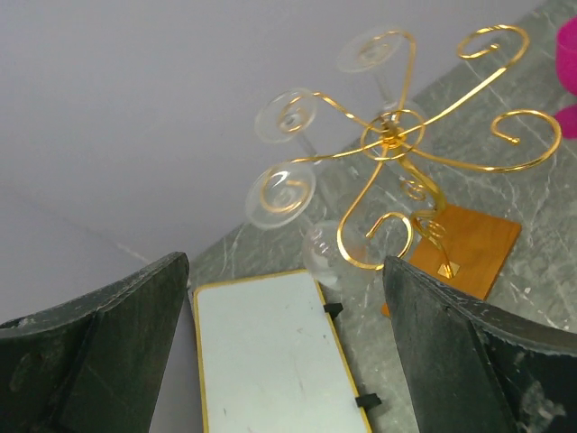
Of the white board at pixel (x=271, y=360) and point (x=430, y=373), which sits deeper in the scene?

The white board at pixel (x=271, y=360).

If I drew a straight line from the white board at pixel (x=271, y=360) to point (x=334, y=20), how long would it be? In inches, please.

22.2 inches

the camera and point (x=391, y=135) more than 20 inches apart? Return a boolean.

false

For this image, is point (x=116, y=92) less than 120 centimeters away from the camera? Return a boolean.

true

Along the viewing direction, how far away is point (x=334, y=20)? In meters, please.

Roughly 0.601 meters.

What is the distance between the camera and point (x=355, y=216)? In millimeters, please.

It's roughly 680 millimeters from the lens.

